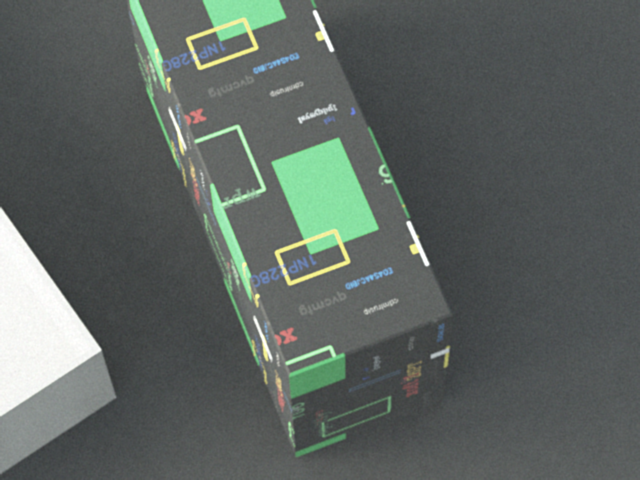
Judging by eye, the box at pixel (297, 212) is 0.776 metres from the camera.
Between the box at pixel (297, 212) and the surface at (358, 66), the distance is 0.144 metres.
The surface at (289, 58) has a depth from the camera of 0.799 metres.
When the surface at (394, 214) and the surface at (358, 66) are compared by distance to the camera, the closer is the surface at (394, 214).
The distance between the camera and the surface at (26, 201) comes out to 0.883 metres.
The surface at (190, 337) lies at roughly 0.860 metres from the camera.
